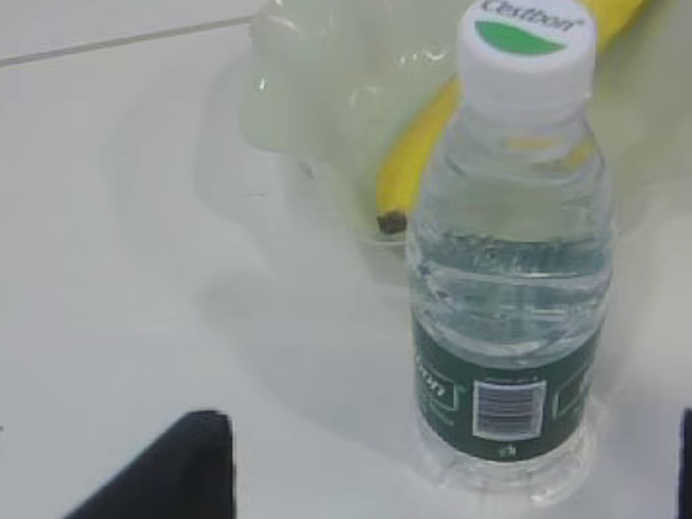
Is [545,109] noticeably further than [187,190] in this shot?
No

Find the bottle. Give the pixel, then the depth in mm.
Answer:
(510, 258), 242 mm

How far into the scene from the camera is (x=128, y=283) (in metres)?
0.40

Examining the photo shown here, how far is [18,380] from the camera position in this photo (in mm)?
377

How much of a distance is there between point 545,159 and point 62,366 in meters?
0.23

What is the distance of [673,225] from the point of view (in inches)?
15.74

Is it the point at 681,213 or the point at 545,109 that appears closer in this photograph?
the point at 545,109

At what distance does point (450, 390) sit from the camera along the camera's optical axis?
28.4 cm

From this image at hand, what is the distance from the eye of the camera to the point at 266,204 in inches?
16.80

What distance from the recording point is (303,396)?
1.184 ft

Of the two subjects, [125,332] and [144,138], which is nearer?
[125,332]

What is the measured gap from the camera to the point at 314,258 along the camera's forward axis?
1.325ft

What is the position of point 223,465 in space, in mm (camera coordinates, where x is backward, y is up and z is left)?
(-116, -24, 14)

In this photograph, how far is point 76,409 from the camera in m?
0.37

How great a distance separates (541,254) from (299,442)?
14.2 centimetres

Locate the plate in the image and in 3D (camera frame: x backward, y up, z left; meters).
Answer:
[324, 6], at (-0.440, 0.117, 0.010)

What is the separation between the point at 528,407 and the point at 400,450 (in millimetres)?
75

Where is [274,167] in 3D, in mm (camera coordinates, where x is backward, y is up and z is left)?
(-442, 42, 33)

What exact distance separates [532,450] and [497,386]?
40 mm
